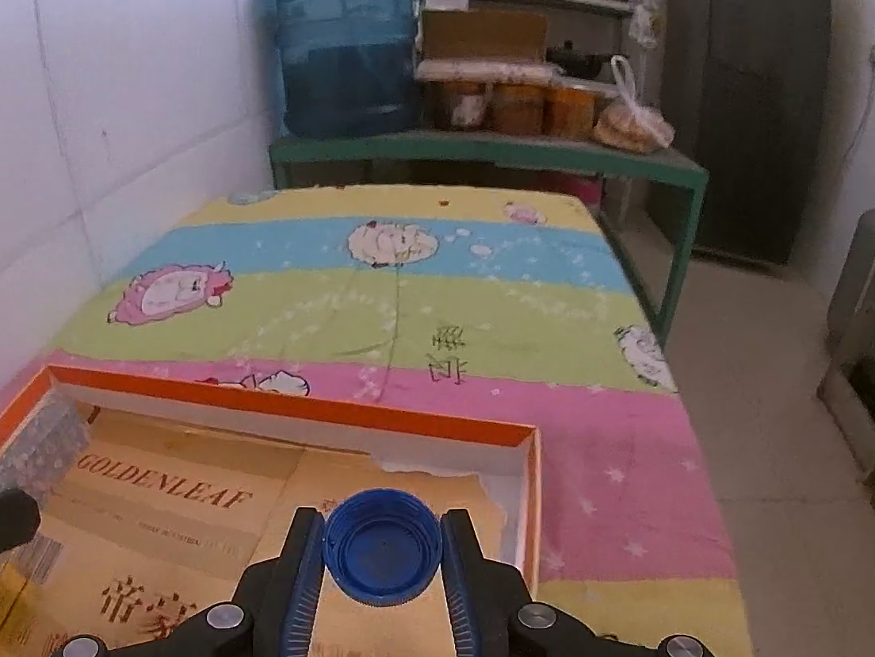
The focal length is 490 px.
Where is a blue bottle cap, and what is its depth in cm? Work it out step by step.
Position in the image: (384, 558)
Edge pixels: (382, 488), (382, 607)
Size in the image = 607 − 488 = 119 px
Real size ≈ 3.1 cm
Depth = focal length × real size / size in the image = 490 × 3.1 / 119 = 12.8 cm
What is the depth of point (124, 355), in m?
0.330
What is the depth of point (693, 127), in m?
1.294
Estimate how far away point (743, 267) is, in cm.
156.1
